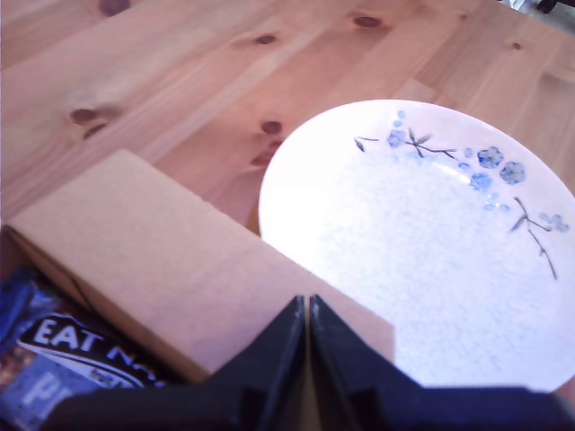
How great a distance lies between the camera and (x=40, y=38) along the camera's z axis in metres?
0.310

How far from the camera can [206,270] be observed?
0.437 ft

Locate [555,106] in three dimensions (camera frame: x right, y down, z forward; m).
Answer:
(0.224, -0.098, 0.349)

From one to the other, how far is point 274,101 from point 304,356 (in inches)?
9.02

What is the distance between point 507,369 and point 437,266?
2.49 inches

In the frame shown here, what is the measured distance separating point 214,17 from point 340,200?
8.50 inches

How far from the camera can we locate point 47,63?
296mm

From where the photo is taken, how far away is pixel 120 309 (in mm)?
123

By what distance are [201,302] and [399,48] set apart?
321mm

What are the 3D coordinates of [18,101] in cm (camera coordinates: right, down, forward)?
(-18.5, -8.0, 27.4)

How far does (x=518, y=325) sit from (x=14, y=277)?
0.228 meters

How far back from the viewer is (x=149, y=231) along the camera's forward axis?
0.139 m

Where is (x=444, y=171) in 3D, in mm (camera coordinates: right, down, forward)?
(101, -33, 274)

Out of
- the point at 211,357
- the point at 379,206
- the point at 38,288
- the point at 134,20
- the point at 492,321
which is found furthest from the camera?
the point at 134,20

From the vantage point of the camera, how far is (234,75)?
0.315 metres

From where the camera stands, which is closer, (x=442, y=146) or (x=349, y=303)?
(x=349, y=303)

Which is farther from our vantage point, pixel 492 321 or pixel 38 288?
pixel 492 321

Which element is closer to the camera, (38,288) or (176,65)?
(38,288)

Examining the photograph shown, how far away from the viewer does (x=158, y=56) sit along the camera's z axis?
1.036 feet

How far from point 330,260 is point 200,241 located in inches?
3.93

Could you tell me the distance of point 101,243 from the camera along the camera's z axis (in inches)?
5.24

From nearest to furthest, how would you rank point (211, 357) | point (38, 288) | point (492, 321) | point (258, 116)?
point (211, 357) → point (38, 288) → point (492, 321) → point (258, 116)

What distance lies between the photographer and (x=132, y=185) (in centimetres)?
15.0
